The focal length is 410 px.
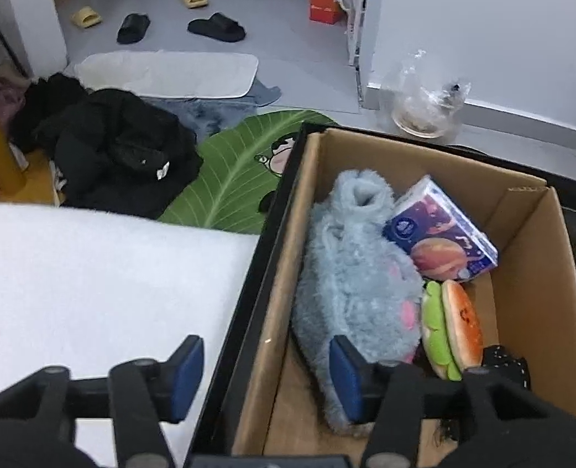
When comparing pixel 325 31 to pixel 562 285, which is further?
pixel 325 31

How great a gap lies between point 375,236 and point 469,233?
7.2 cm

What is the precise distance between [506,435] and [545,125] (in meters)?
1.419

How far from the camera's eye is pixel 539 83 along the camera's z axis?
104.4cm

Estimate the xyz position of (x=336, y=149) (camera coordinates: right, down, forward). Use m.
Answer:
(0.028, -0.049, 0.232)

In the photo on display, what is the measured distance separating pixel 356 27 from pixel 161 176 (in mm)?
882

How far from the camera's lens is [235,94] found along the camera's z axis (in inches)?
47.78

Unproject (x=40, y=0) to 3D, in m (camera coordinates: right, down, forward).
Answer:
(-0.863, -0.840, 1.083)

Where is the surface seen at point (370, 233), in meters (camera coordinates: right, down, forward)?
(0.040, 0.000, 0.200)

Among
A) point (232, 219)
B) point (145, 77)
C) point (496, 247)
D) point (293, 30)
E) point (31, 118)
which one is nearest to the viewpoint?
point (496, 247)

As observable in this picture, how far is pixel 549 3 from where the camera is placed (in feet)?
2.742

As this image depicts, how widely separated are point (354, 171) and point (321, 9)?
5.306 ft

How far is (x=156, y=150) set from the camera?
2.822 ft

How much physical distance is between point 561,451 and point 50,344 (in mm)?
294

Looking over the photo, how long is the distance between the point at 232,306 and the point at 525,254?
201 mm

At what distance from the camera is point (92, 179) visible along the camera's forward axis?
81.9 cm

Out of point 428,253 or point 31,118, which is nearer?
point 428,253

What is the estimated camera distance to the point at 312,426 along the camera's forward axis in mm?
214

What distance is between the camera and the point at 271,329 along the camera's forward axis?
0.520 feet

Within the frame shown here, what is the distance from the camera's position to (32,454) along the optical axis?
0.052 m

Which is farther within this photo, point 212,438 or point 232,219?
point 232,219

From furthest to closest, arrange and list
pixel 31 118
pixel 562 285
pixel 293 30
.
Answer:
pixel 293 30 > pixel 31 118 > pixel 562 285

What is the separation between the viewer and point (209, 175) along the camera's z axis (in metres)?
0.988
